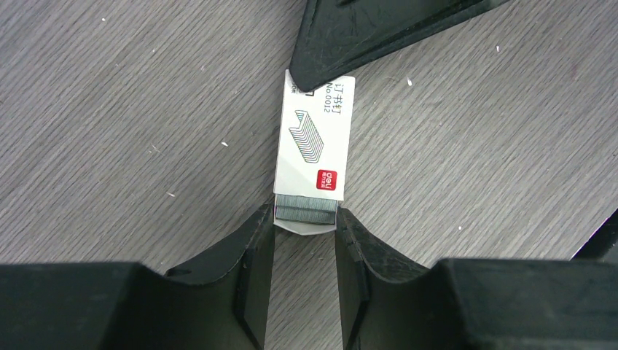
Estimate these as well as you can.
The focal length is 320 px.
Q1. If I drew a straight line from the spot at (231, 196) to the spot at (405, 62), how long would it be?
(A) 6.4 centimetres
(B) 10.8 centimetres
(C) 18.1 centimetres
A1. B

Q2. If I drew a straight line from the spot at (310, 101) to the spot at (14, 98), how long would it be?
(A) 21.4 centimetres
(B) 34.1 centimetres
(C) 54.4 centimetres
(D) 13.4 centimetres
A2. D

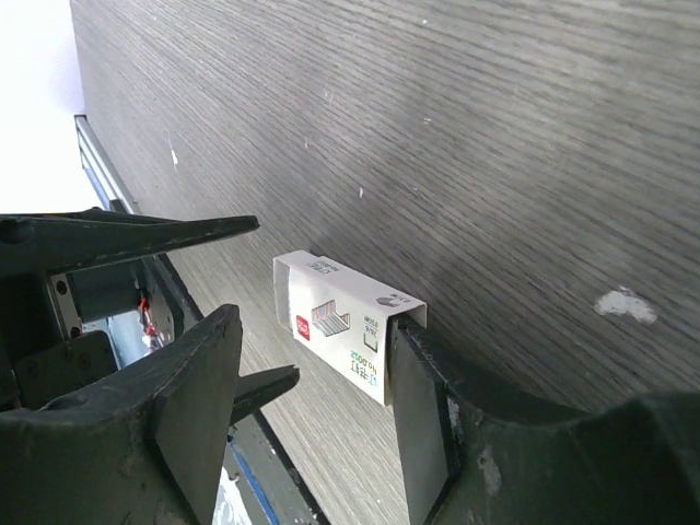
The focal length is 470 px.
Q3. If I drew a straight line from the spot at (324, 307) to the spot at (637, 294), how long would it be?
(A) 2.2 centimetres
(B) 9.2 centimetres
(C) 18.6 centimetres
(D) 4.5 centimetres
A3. B

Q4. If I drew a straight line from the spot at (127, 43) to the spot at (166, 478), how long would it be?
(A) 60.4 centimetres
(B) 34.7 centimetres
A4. B

